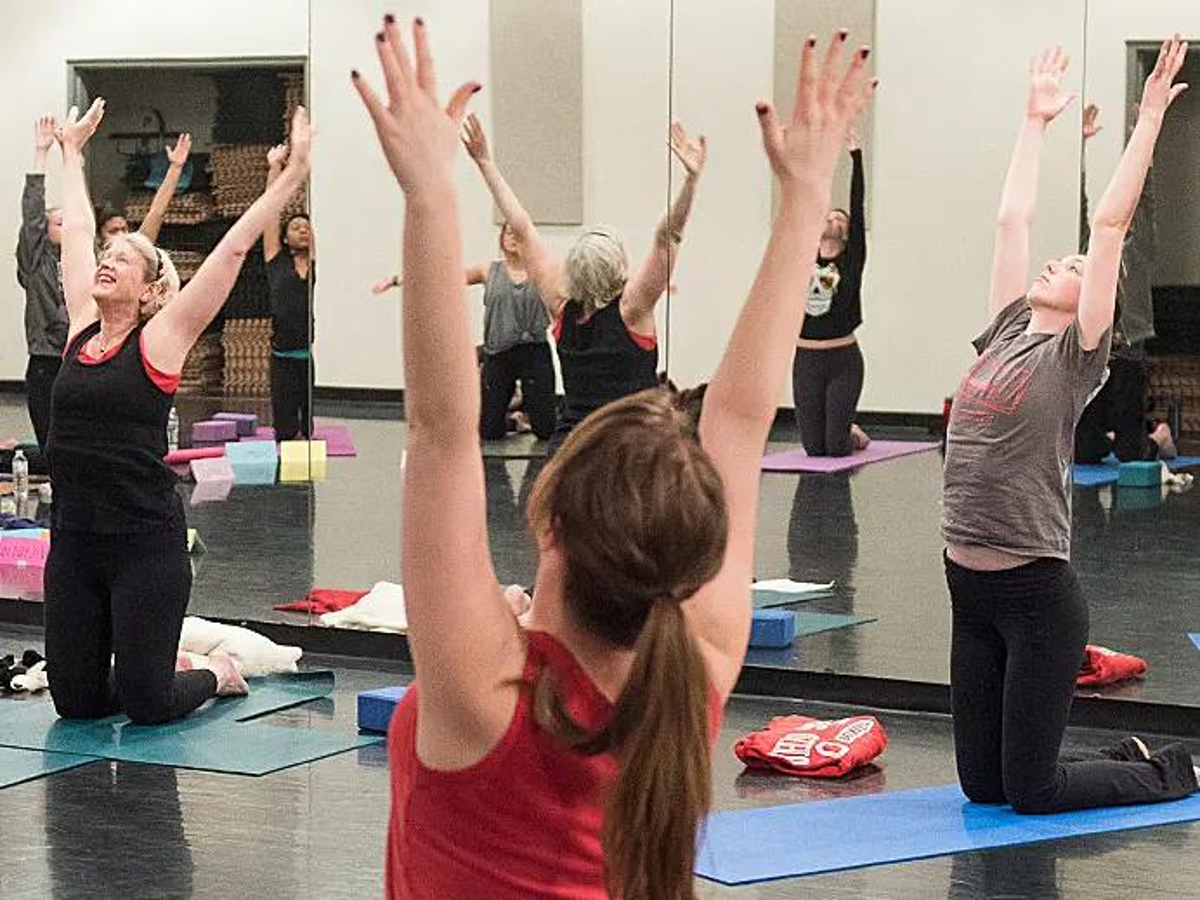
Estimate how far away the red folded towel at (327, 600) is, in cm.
968.3
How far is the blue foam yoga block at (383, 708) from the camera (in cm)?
763.4
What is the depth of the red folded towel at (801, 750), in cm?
709.0
